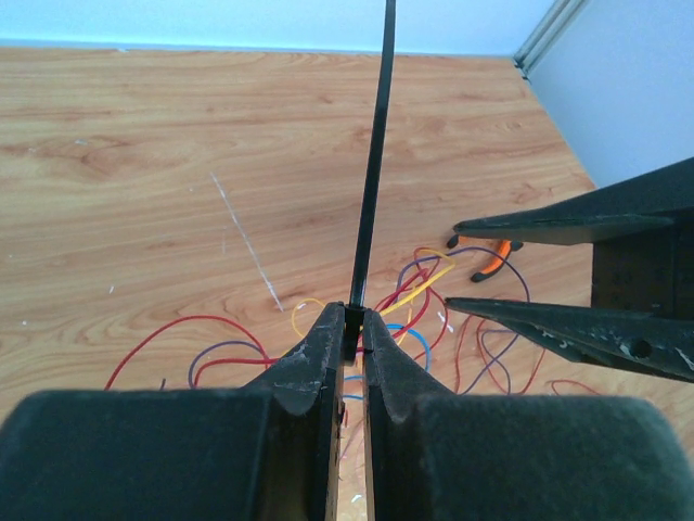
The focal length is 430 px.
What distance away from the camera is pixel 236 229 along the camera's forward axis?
0.424 metres

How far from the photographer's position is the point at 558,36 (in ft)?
2.426

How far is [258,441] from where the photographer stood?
0.107 ft

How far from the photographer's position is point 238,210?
0.435 meters

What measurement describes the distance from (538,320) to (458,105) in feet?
1.766

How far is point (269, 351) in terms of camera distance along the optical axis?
380mm

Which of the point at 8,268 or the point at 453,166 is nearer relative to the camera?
the point at 8,268

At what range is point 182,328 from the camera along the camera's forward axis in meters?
0.364

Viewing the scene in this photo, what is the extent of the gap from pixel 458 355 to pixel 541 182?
1.073 ft

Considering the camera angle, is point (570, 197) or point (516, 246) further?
point (570, 197)

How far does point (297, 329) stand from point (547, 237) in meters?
0.257

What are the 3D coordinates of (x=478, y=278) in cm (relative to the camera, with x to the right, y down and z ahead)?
(14.2, 1.6, 48.2)

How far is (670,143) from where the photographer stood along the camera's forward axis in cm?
62.2

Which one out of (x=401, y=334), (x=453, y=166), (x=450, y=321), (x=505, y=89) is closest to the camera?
(x=401, y=334)

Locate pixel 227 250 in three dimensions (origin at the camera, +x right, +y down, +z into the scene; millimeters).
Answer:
(-123, -14, 411)

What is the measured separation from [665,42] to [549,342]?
2.098ft

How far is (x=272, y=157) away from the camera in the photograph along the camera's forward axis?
1.573 ft
